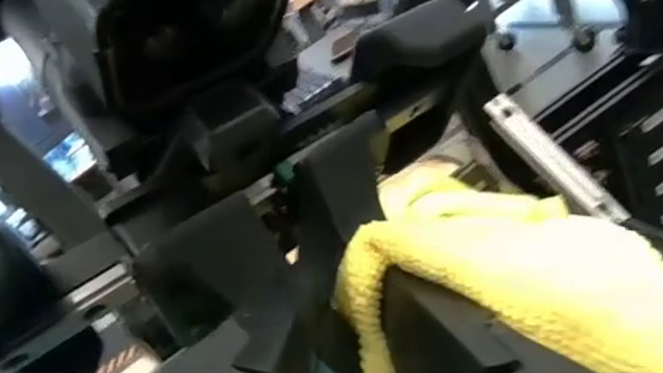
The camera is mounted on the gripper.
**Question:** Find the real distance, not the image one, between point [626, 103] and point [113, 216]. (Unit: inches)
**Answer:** 20.6 inches

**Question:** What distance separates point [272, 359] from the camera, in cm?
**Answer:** 6.1 centimetres

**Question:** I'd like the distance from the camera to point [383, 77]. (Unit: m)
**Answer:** 0.149 metres

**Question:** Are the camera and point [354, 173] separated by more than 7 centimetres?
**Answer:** yes

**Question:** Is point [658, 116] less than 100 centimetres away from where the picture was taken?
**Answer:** yes

